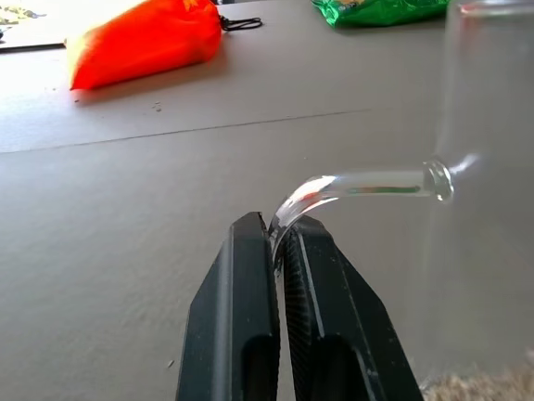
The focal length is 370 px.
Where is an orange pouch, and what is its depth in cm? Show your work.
Location: (170, 32)
Endpoints: (67, 55), (219, 18)
Size in the image = √((219 − 67)² + (55 − 18)²) = 156 px
Actual size ≈ 15.7 cm
Distance = focal length × actual size ÷ size in the image = 370 × 15.7 ÷ 156 = 37.2 cm
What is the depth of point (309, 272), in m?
0.07
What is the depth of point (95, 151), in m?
0.27
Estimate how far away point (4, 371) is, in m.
0.14
